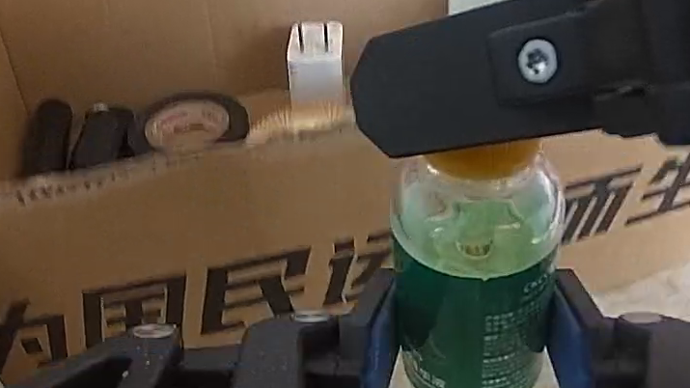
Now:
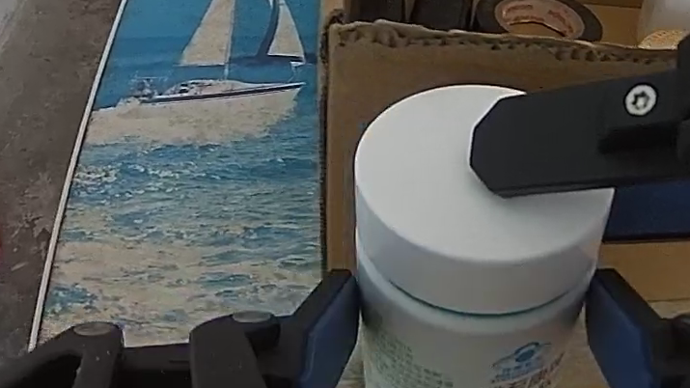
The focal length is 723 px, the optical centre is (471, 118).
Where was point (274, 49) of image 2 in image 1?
out of view
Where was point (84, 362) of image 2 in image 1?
on the gripper
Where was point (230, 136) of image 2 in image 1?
out of view
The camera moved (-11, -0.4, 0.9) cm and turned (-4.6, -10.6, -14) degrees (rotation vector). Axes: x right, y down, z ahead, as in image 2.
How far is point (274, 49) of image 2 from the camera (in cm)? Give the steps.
Same point in image 1: out of view, so can't triangulate
Estimated depth ≈ 34.9 cm
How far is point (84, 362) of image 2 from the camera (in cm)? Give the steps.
Same point in image 1: it moves with the camera, so can't triangulate
Estimated depth ≈ 8.1 cm
